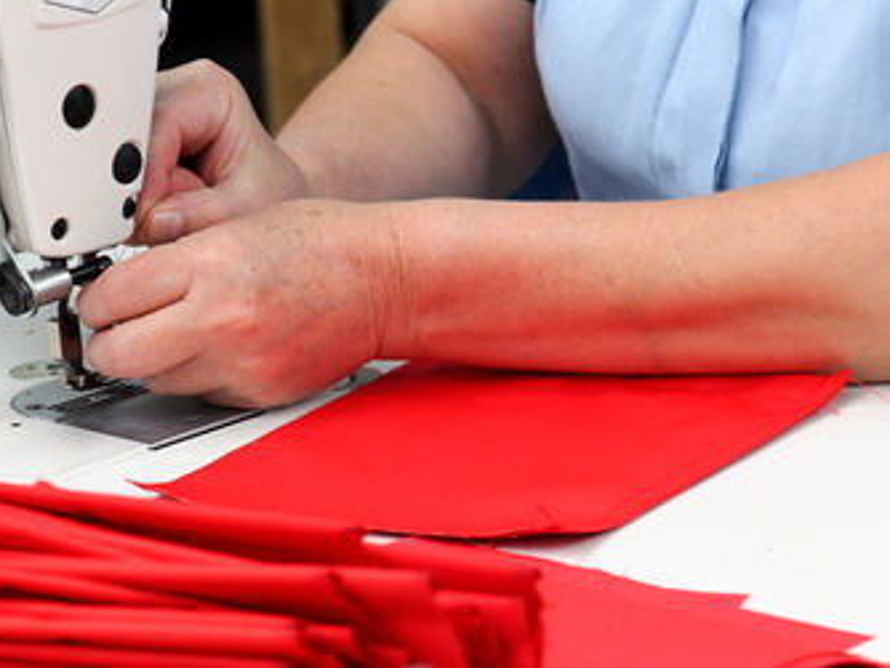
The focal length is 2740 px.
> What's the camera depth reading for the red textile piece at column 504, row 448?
Roughly 90.2 cm from the viewpoint.
